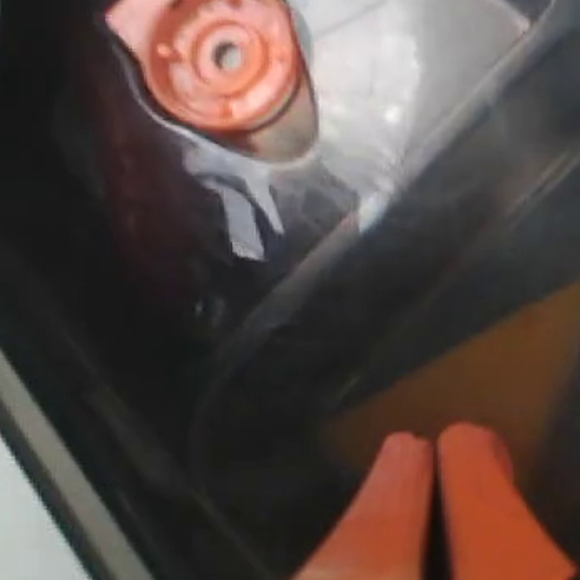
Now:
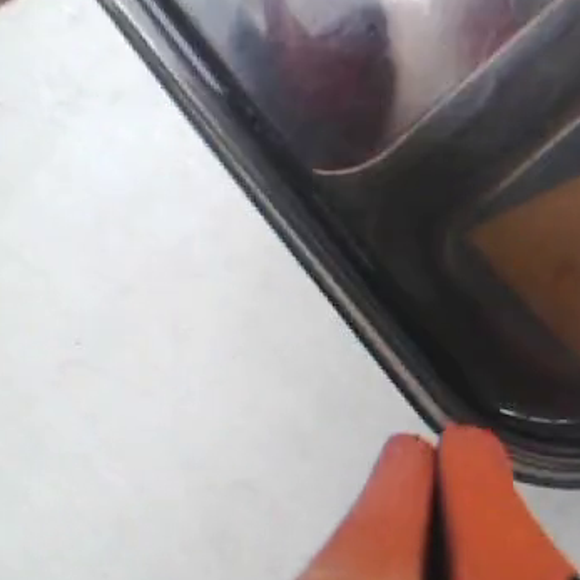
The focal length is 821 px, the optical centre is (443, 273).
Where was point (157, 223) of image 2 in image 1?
hidden
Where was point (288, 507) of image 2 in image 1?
out of view
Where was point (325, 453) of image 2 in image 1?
out of view
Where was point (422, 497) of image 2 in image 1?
on the gripper
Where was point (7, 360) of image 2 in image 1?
out of view
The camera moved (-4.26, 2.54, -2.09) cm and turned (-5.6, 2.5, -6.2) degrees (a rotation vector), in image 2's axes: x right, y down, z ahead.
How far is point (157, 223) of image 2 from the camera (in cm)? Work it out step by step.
In image 1: hidden, so can't triangulate
Depth ≈ 26.0 cm
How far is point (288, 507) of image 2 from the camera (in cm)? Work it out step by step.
In image 1: out of view, so can't triangulate
Depth ≈ 25.2 cm
